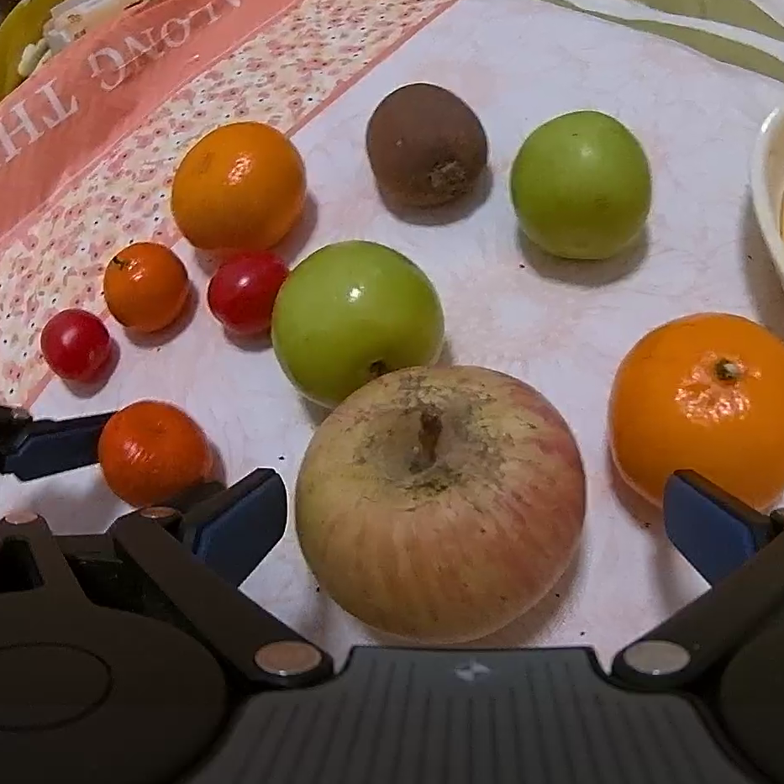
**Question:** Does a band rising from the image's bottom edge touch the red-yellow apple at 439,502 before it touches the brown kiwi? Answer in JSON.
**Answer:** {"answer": "yes"}

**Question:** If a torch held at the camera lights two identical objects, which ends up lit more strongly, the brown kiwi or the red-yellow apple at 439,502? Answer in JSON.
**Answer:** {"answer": "the red-yellow apple"}

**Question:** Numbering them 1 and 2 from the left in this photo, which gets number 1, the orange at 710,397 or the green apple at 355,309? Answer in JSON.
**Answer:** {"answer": "the green apple"}

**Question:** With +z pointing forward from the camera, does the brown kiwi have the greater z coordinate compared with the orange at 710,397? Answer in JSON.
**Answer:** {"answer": "yes"}

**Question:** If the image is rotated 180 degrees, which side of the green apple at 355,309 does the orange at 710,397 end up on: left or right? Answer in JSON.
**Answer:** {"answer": "left"}

